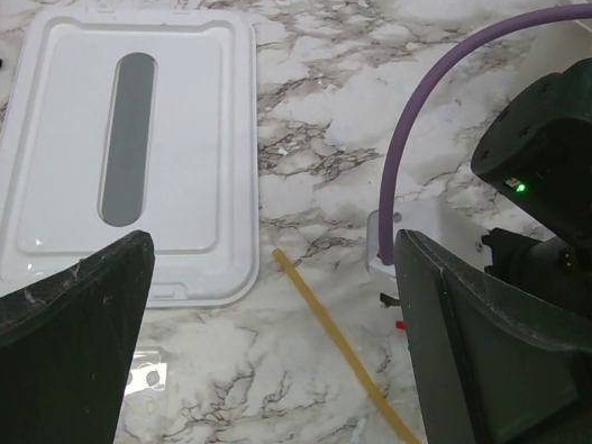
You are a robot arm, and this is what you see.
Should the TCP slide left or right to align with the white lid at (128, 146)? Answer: left
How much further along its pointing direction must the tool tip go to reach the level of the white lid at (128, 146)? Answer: 204 mm
